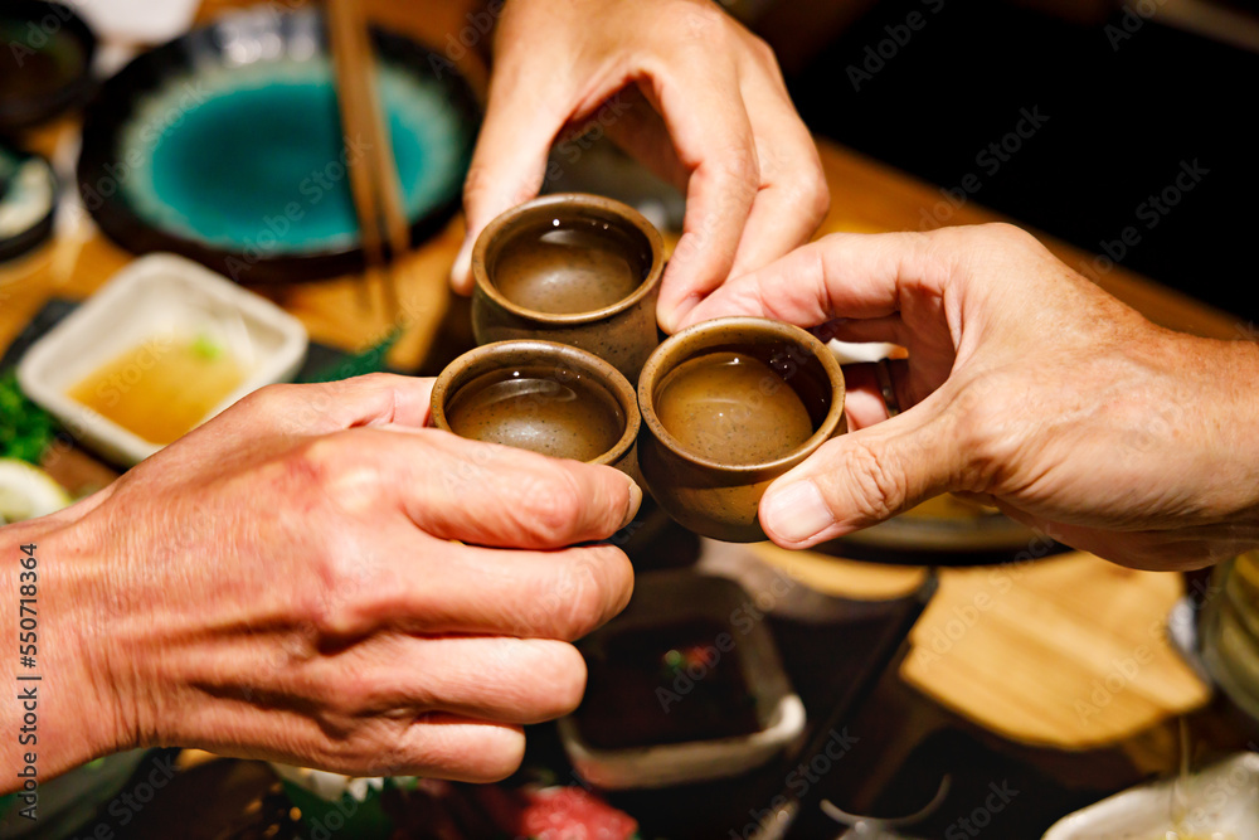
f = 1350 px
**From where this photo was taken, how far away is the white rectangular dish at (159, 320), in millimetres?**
Looking through the camera, the white rectangular dish at (159, 320) is about 460mm away.

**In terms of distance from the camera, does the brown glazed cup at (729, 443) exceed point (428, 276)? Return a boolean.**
False

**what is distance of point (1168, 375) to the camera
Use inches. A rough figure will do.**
Looking through the camera, point (1168, 375) is about 12in away.

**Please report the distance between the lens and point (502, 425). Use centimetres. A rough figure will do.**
The camera is separated from point (502, 425) by 32cm.

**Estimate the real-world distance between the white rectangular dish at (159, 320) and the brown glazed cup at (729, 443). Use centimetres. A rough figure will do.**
The estimated distance from the brown glazed cup at (729, 443) to the white rectangular dish at (159, 320) is 23cm.

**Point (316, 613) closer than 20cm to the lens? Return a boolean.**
False

